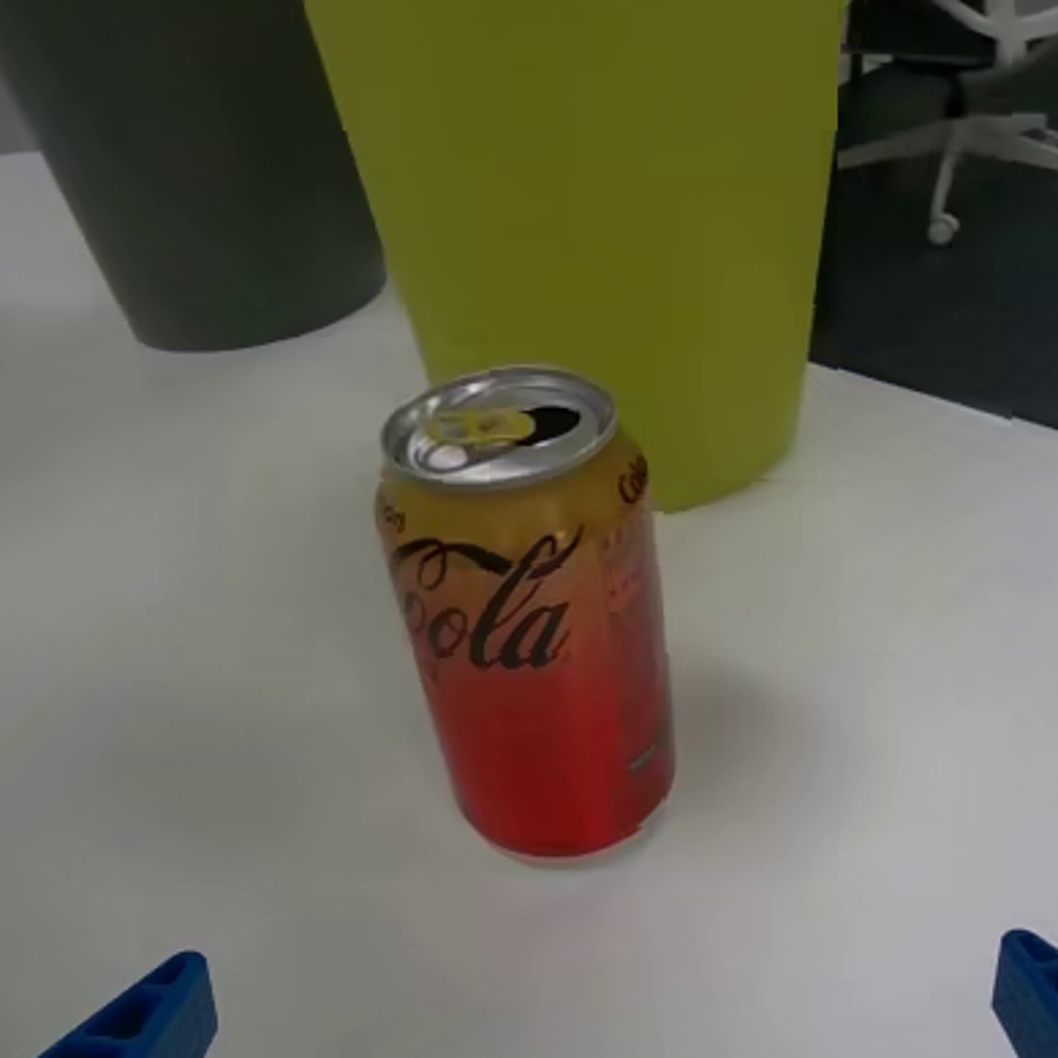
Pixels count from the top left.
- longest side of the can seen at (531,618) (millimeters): 132
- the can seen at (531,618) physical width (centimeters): 6.3
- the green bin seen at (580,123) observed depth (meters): 0.329
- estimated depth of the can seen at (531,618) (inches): 9.6
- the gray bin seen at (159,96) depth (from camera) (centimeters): 52.0
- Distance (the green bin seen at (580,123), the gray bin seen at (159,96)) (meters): 0.306
